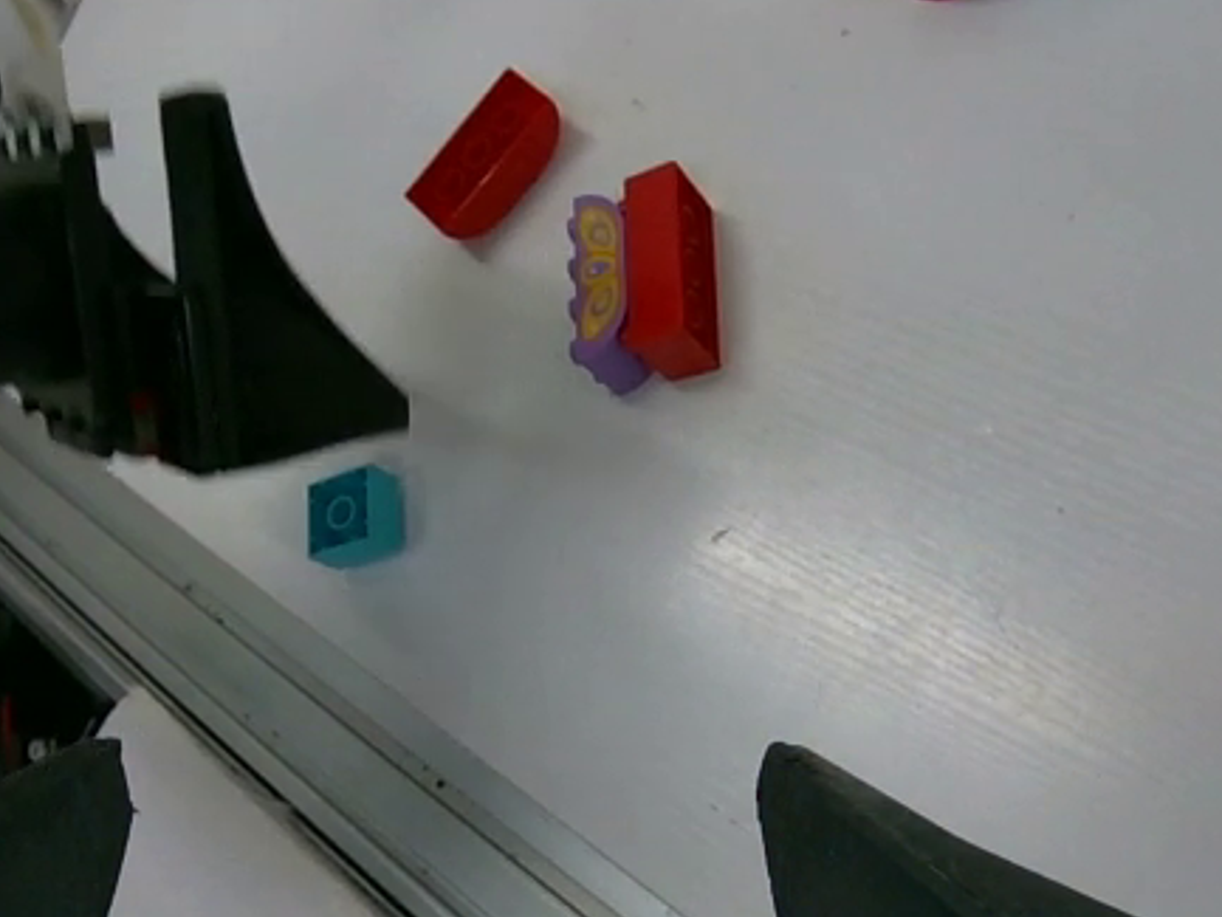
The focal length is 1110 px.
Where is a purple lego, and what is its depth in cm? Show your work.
Pixel: (599, 232)
Edges: (582, 199), (614, 391)
Size in pixels = sqrt((614 - 582)^2 + (391 - 199)^2) = 195 px
True size: about 6.7 cm
Distance = focal length * true size / size in pixels = 1110 * 6.7 / 195 = 38.1 cm
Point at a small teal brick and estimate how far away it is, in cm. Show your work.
Pixel: (354, 509)
Edges: (355, 469), (355, 565)
Size in pixels = 565 - 469 = 96 px
True size: about 3.7 cm
Distance = focal length * true size / size in pixels = 1110 * 3.7 / 96 = 42.8 cm
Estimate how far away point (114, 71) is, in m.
0.627
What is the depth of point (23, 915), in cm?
11.6
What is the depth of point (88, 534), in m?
0.557
